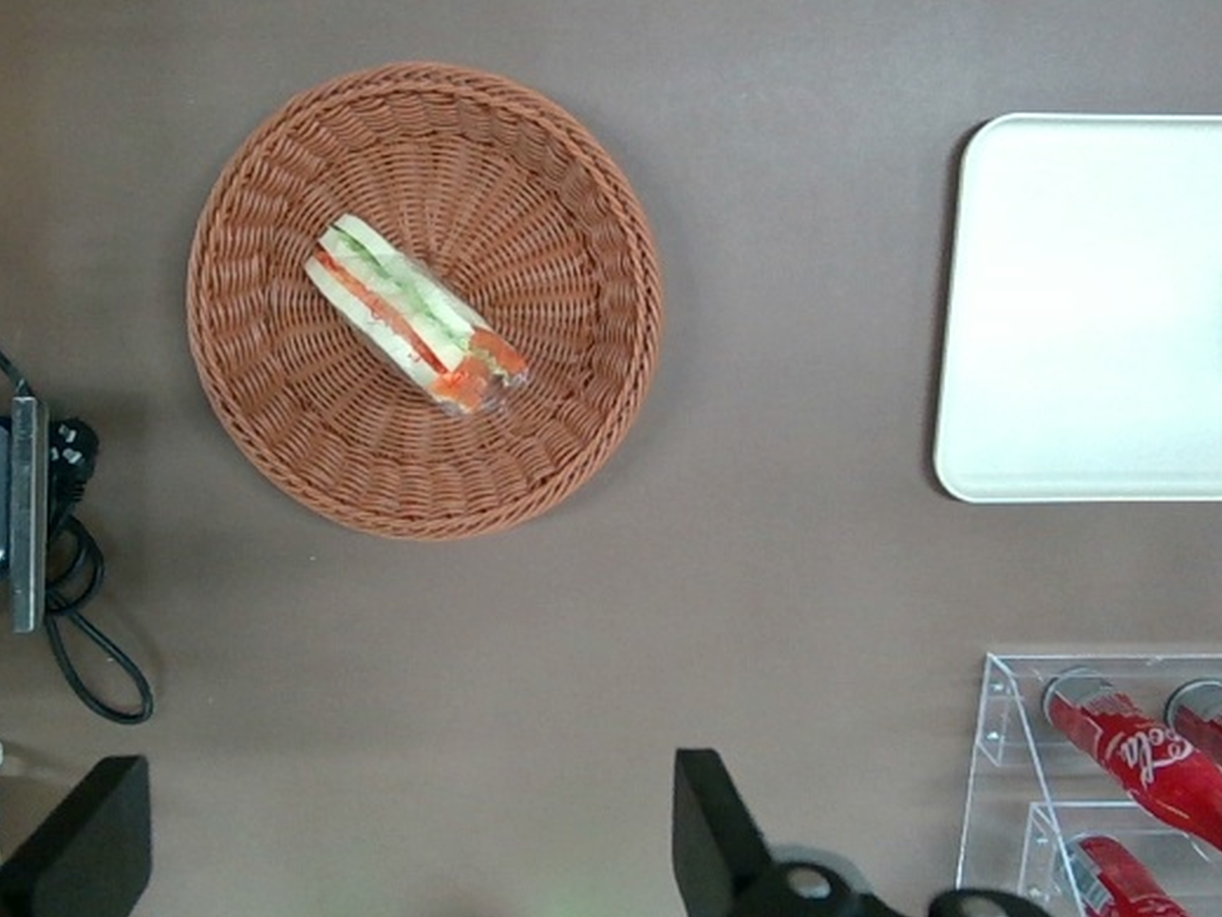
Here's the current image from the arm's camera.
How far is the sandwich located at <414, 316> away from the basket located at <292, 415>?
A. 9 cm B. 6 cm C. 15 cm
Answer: C
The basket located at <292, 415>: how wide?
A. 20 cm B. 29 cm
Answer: B
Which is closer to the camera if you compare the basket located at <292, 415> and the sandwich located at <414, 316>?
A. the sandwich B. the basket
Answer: A
